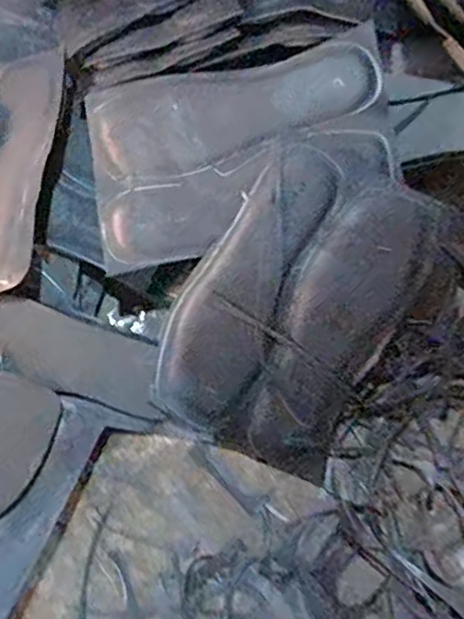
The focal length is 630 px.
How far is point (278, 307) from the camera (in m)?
0.567
